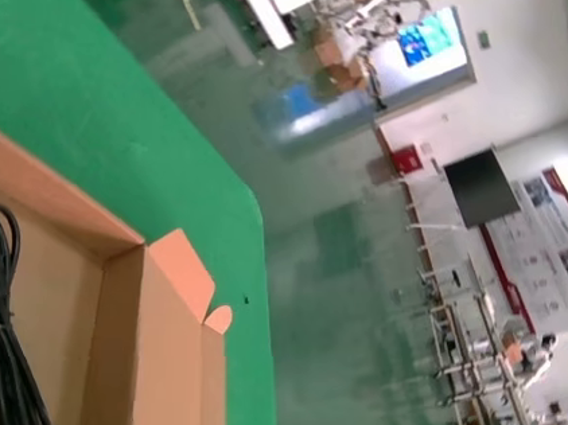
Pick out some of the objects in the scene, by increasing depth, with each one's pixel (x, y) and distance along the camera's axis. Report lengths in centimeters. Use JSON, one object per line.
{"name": "cardboard box", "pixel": [329, 54], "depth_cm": 592.6}
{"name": "cardboard box", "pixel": [345, 78], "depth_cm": 620.4}
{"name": "black monitor", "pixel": [479, 186], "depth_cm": 630.5}
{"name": "red box", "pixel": [405, 160], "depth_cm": 702.9}

